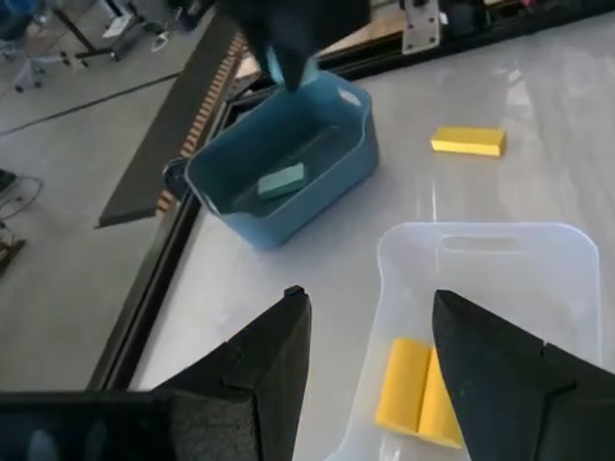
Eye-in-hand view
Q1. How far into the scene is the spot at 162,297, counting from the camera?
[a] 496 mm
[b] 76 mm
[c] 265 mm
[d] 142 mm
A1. [a] 496 mm

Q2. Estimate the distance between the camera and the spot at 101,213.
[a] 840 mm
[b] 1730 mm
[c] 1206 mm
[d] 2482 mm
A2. [d] 2482 mm

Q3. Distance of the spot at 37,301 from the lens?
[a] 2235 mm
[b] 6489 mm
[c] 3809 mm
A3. [a] 2235 mm

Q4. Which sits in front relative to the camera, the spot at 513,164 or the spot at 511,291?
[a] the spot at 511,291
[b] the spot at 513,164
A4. [a] the spot at 511,291

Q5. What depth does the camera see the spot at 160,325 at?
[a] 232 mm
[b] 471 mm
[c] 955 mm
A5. [b] 471 mm

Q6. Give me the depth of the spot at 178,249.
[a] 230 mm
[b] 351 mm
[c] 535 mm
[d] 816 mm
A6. [c] 535 mm

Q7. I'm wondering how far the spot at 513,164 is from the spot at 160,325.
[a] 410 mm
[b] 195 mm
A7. [a] 410 mm

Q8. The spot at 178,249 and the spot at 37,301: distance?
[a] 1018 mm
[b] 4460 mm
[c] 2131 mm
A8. [c] 2131 mm

